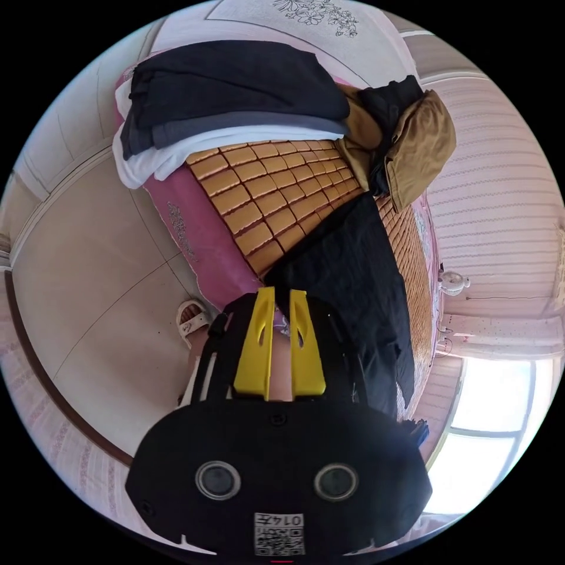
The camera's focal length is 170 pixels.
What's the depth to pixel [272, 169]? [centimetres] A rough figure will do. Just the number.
18
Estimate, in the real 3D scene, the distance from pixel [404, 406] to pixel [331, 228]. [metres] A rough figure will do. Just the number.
0.97
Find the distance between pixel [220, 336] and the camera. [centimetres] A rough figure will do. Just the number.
8
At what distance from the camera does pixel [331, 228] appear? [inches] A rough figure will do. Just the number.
9
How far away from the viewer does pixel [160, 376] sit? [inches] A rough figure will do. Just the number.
19
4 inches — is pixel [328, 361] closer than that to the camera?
yes
